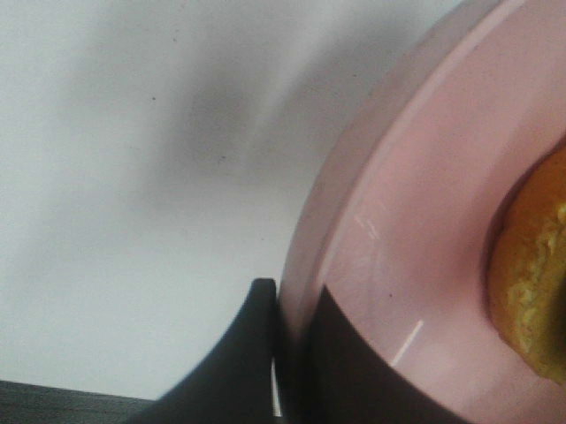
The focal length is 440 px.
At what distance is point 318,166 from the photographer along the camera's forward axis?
0.237m

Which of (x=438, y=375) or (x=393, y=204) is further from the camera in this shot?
(x=438, y=375)

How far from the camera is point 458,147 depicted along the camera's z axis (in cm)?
11.2

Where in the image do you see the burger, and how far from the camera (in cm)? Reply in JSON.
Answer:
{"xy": [535, 266], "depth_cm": 12.4}

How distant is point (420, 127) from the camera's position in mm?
103

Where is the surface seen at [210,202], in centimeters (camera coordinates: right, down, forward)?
(-3.5, 0.4, 21.3)

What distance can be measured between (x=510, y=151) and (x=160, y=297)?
6.48 inches

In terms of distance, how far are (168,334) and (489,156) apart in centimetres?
17.2

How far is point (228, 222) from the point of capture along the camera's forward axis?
221 millimetres

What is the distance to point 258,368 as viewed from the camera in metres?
0.075

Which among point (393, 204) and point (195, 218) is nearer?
point (393, 204)

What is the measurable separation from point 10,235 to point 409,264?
0.155 metres

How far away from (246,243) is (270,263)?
0.065ft

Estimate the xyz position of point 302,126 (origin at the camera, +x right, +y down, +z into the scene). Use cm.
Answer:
(1.0, -3.5, 22.6)

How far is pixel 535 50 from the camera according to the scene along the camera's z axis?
10.4 centimetres

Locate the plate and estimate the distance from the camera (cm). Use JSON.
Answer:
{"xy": [398, 222], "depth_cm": 11.4}

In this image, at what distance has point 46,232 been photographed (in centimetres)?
18.4

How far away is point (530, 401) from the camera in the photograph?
0.151 m
